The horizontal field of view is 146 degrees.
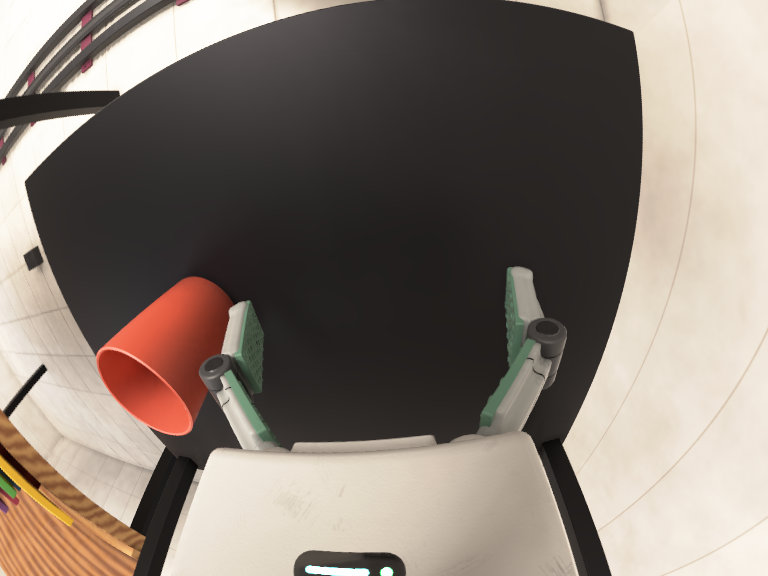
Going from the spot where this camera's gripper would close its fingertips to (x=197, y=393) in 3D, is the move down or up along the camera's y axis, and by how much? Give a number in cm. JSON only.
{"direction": "down", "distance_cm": 4.9}

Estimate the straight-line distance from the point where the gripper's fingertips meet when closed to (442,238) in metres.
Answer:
0.057

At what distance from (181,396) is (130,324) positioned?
53mm

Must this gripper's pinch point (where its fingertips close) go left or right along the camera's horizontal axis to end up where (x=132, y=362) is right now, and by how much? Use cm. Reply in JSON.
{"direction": "left", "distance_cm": 16.4}

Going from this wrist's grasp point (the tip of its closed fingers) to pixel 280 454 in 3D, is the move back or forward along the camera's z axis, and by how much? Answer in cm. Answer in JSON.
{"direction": "back", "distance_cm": 10.0}

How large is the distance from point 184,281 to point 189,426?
0.099 meters

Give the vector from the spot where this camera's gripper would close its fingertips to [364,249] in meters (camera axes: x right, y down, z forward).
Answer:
(-0.008, -0.031, 0.022)

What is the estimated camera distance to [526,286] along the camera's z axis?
0.421 ft

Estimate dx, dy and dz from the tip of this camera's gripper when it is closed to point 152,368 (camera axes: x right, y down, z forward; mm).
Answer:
(-107, 30, -47)

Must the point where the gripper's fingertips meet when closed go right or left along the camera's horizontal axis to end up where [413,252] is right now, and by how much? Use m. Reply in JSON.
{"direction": "right", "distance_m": 0.021}

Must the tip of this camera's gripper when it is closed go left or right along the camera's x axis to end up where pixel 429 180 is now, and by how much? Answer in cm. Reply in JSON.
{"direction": "right", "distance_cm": 2.9}

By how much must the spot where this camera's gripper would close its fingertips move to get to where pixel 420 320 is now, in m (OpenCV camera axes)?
(0.028, 0.014, 0.047)

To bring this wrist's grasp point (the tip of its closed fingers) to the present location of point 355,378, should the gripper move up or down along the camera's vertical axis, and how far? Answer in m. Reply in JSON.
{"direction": "down", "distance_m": 0.064}

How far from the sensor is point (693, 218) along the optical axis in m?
0.410

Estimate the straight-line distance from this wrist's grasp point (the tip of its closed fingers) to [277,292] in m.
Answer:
0.077

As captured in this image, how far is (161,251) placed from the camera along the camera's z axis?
17.7cm

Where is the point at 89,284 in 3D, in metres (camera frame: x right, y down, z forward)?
(-0.280, -0.003, 0.188)

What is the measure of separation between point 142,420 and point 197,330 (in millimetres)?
77

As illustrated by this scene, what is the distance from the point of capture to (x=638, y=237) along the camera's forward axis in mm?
627

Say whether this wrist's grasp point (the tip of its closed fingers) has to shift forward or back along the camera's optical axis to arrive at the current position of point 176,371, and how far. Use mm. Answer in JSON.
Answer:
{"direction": "back", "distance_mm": 35}
